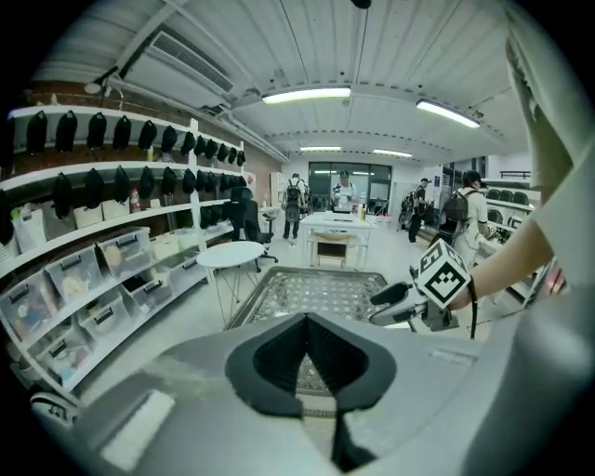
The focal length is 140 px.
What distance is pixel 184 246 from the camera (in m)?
1.161

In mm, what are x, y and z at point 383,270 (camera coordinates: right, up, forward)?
(1262, -426, 1974)

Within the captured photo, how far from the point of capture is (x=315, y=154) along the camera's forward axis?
14.565 ft

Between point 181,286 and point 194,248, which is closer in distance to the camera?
point 181,286

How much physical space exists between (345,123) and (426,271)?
381.1 cm

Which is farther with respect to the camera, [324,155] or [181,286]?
[324,155]

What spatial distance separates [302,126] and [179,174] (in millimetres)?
3126

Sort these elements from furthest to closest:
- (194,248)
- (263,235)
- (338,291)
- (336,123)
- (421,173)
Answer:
(421,173) → (336,123) → (263,235) → (194,248) → (338,291)

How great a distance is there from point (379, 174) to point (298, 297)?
17.336ft

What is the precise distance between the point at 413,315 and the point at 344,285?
46.6 cm

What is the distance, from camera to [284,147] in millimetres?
4091

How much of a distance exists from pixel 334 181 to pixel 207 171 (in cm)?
408.5

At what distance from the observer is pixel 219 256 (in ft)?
2.962

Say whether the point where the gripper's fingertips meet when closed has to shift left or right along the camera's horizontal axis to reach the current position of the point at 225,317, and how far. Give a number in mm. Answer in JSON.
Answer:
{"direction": "left", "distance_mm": 746}

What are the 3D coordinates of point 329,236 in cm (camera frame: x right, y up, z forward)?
(28.5, 6.2, 142.6)

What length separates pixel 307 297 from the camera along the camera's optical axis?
578 millimetres

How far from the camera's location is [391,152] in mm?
3195

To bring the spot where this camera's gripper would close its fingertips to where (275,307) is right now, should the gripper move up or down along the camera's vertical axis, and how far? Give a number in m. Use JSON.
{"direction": "down", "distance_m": 0.203}

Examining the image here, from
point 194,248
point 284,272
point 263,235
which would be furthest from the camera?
point 263,235

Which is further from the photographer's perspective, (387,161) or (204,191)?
(387,161)

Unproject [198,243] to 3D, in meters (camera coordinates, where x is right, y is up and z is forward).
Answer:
(-1.195, -0.006, 1.405)

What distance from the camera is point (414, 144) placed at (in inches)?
108.97

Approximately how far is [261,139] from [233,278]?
3.144 metres

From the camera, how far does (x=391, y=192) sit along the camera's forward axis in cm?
430.2

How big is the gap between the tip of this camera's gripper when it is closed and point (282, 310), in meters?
0.453

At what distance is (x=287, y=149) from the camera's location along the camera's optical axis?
4.274m

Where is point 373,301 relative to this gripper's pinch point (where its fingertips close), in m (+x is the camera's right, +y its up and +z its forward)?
(0.162, -0.088, 0.190)
